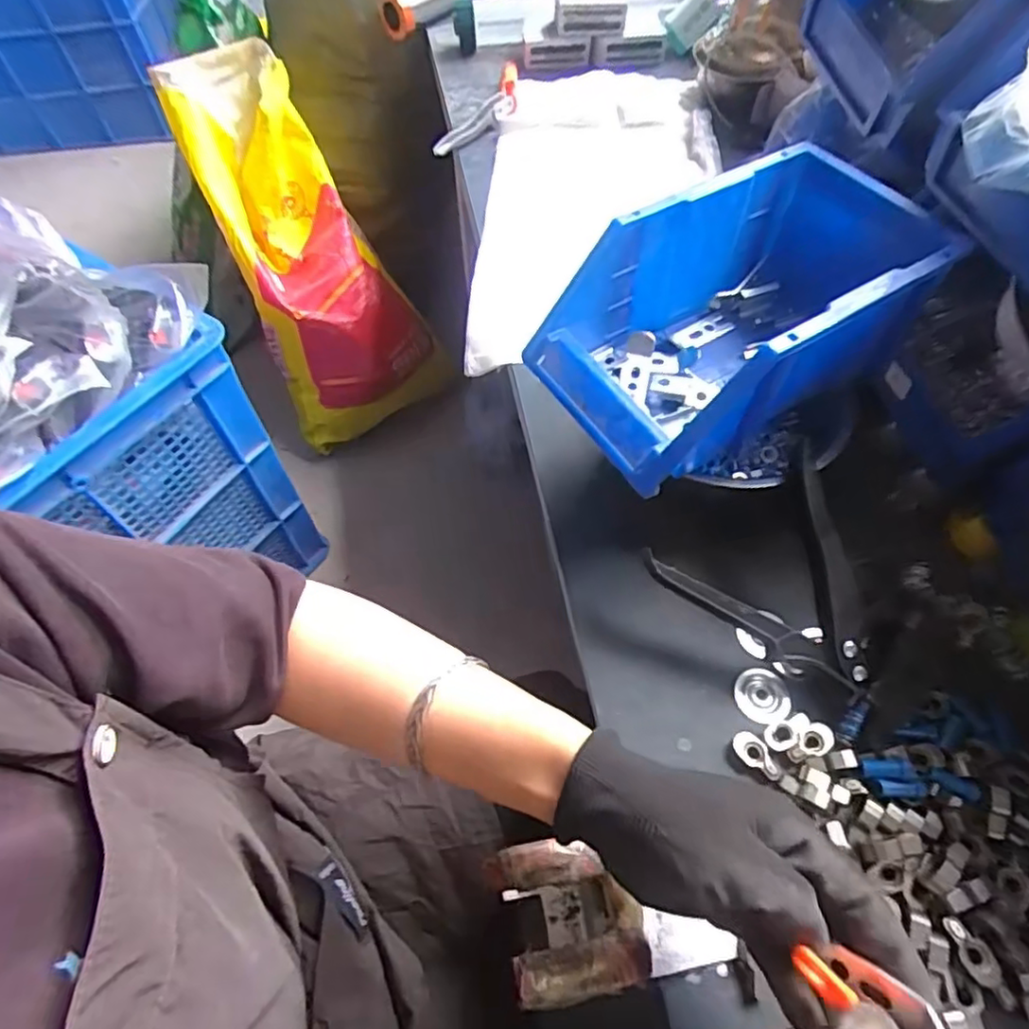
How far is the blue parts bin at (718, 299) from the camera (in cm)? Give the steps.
Edge pixels: (571, 416), (915, 203)
Real size: about 29.1 cm
Apparent size = sqrt((915 - 571)^2 + (416 - 203)^2) = 405 px
Focal length: about 640 px
Distance = focal length * real size / apparent size = 640 * 29.1 / 405 = 46.0 cm
